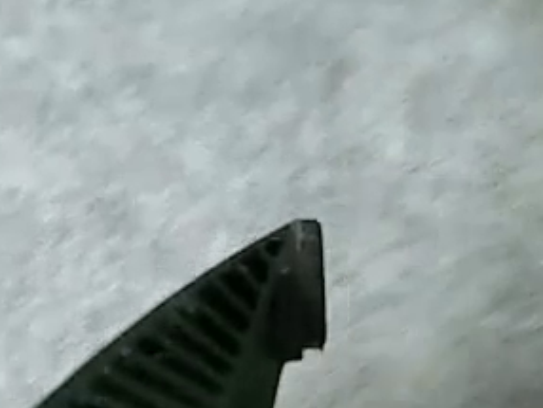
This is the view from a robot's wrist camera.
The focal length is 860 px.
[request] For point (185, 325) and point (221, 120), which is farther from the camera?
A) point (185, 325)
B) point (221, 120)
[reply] B)
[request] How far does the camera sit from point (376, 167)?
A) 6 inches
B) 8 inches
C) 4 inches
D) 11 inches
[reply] B)
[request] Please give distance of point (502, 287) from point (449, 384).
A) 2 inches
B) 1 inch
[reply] B)
